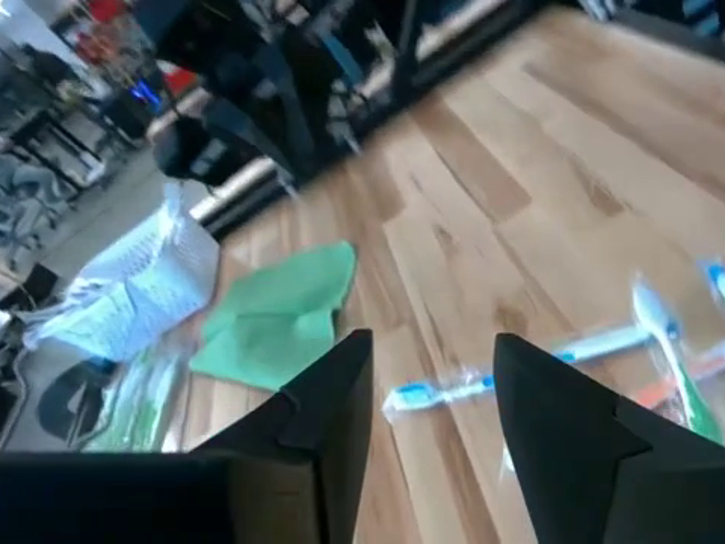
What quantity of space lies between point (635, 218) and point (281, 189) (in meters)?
0.479

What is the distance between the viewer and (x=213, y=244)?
69.3 cm

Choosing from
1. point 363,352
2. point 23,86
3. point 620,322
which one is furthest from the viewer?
point 23,86

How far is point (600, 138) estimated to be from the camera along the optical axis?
403 mm

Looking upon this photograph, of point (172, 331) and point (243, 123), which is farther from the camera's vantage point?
point (172, 331)

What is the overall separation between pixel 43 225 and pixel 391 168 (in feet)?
19.179

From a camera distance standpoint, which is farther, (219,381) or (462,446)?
(219,381)

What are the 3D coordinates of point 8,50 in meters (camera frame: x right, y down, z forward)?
(-3.346, -2.098, 4.852)

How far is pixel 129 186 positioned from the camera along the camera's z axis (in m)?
4.824

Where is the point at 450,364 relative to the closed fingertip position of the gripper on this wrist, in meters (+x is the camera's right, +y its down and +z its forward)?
(0.046, 0.047, 0.240)

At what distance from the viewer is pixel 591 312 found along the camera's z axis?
0.308m

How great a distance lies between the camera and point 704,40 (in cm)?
40.1

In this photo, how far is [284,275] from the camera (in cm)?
54.7

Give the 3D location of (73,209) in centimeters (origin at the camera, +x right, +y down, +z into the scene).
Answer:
(-312.8, -68.0, 550.4)

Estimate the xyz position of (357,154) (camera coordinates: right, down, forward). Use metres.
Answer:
(-0.006, -0.155, 0.650)

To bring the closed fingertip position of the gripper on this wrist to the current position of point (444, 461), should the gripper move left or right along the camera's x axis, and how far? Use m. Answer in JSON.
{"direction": "right", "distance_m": 0.034}

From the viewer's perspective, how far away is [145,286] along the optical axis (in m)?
0.576

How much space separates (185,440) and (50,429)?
249 mm

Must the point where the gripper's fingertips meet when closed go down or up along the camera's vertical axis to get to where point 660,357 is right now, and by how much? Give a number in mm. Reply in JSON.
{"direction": "down", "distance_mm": 29}

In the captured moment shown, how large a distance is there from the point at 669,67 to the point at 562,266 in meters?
0.224

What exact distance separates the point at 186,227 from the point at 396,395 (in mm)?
406

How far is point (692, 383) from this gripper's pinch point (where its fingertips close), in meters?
0.213

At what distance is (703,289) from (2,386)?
387.1 cm

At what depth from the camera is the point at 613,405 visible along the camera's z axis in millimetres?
68

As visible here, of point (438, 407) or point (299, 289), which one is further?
point (299, 289)

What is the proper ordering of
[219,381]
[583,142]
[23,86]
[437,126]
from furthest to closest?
1. [23,86]
2. [437,126]
3. [219,381]
4. [583,142]

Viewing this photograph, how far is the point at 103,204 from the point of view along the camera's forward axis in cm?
490.1
